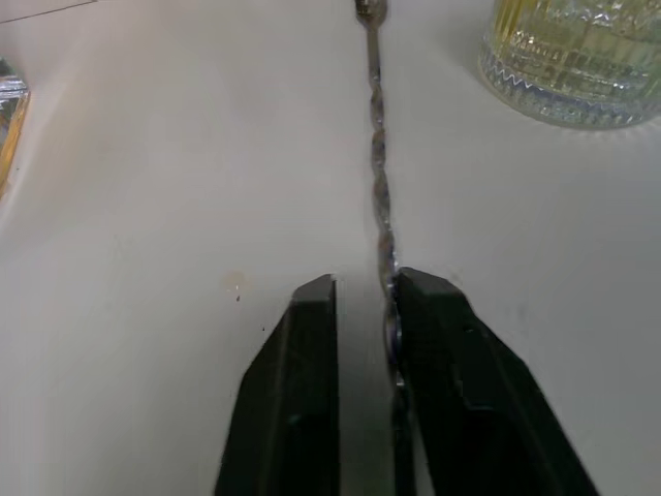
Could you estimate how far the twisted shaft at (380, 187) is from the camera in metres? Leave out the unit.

0.122

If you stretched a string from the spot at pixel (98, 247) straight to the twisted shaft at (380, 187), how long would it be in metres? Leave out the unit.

0.084

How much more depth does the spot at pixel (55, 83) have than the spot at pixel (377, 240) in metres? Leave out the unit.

0.057

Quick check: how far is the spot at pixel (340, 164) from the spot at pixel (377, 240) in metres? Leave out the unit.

0.031

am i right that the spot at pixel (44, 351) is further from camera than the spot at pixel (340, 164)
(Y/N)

N

